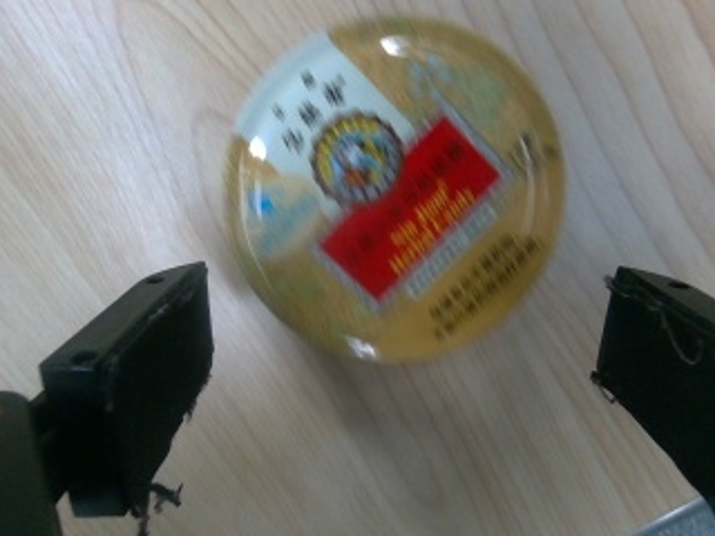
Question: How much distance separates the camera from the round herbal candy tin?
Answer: 10 cm.

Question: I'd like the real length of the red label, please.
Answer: 4 cm.

